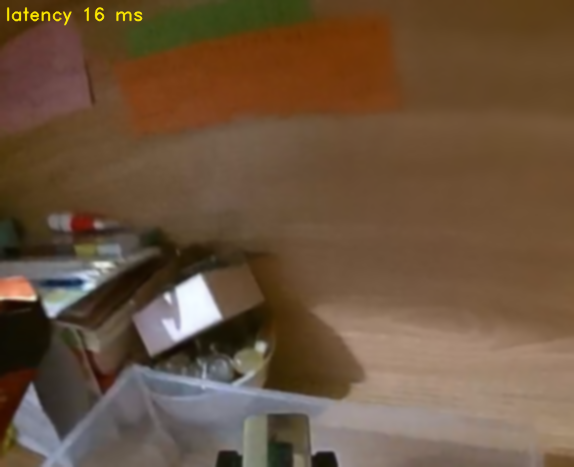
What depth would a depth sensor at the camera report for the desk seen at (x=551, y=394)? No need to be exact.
31 cm
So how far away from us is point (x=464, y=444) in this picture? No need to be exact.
22 cm
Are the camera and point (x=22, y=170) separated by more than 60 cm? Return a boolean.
false
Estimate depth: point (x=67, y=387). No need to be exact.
31 cm
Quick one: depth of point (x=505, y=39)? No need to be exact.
25 cm
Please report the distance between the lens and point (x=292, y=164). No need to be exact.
33 cm
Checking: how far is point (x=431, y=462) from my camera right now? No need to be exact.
23 cm
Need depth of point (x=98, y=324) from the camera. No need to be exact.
32 cm
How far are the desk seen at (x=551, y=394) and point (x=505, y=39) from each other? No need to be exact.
26 cm
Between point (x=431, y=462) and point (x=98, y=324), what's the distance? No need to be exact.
24 cm
